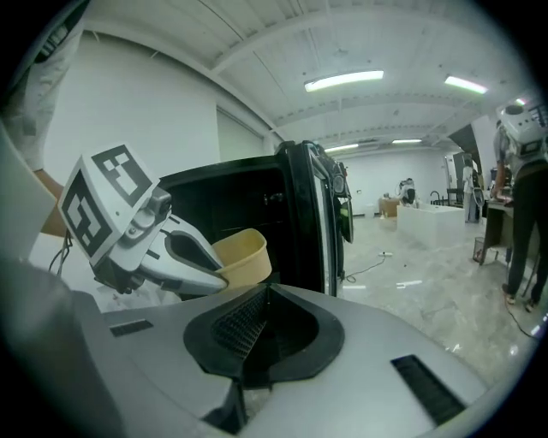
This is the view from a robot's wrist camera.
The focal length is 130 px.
the fridge door seen at x=312, y=223 observed depth: 0.27 m
camera-to-point x=175, y=154 distance: 0.89 m
point x=163, y=200 depth from viewpoint: 0.11 m
camera-to-point x=368, y=136 distance: 2.94 m
